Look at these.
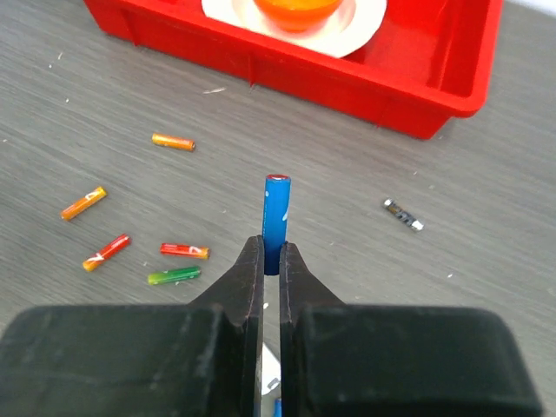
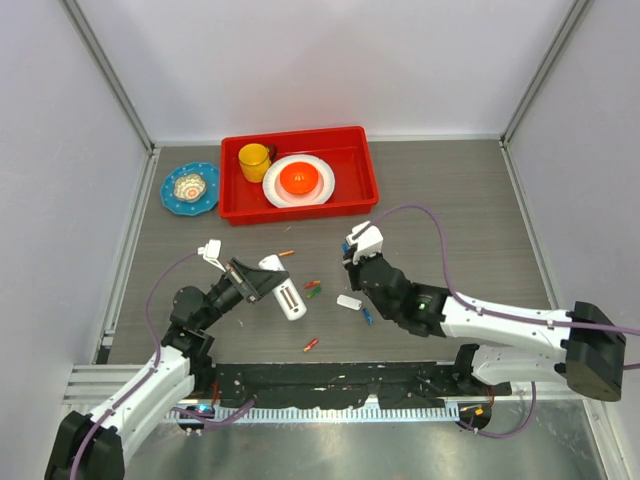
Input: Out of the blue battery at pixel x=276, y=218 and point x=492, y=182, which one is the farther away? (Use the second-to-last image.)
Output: point x=492, y=182
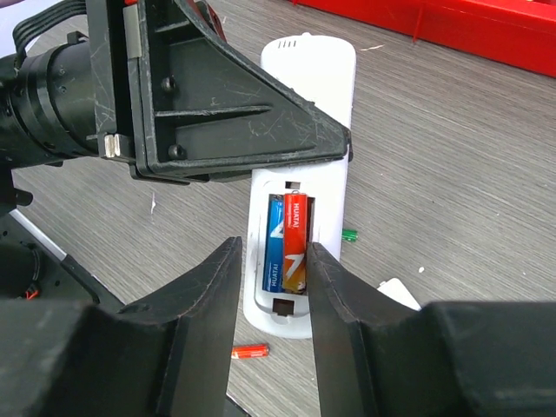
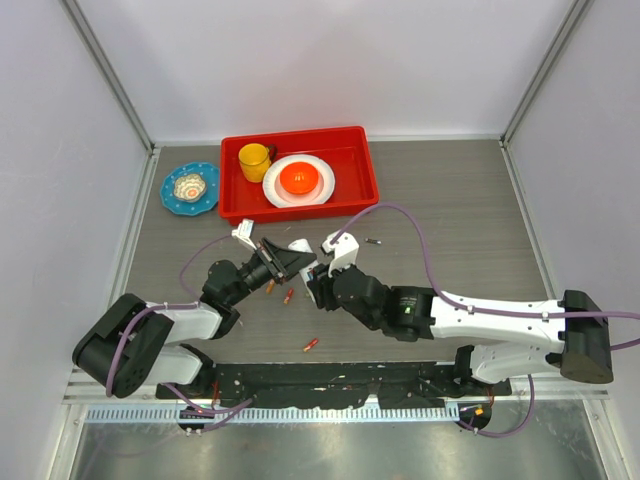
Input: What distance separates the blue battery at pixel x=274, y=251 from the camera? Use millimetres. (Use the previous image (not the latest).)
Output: 152 mm
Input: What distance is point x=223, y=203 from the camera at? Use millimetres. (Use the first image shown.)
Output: 328 mm
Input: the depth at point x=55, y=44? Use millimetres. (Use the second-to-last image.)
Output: 465 mm
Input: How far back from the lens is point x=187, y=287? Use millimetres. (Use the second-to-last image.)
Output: 92 mm
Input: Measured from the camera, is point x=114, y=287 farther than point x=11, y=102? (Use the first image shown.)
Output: no
